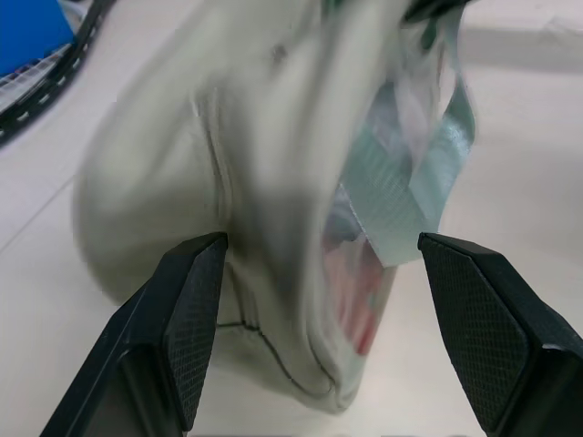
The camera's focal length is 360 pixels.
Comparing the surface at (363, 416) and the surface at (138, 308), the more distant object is the surface at (363, 416).
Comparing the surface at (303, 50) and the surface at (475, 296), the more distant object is the surface at (303, 50).
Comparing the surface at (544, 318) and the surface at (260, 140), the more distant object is the surface at (260, 140).
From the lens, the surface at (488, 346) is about 7.0 cm away.
